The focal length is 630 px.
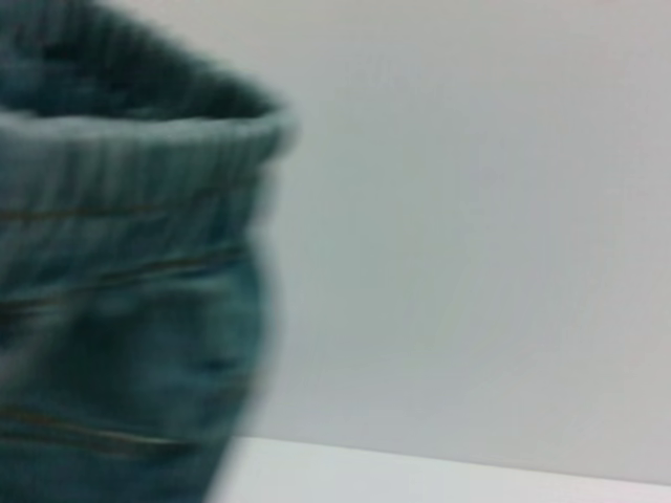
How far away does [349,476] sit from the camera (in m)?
0.374

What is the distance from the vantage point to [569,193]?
29.6 cm

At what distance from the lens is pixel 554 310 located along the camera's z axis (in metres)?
0.321

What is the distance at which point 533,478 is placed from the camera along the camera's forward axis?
36.3cm

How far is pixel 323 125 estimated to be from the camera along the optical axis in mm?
317

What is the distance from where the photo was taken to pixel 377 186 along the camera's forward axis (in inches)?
12.60

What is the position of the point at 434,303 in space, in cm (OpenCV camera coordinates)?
(4.9, 2.7, 33.7)

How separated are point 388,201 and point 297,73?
77 mm

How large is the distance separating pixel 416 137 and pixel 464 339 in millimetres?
112

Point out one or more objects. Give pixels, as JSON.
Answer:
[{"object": "raised waist", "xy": [125, 135]}]

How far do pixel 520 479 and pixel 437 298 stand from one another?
0.392ft

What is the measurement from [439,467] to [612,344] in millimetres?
125

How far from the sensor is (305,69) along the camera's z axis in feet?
1.016

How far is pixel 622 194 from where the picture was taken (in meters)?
0.289

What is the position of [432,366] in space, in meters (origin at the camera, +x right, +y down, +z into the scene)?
(0.050, 0.063, 0.354)
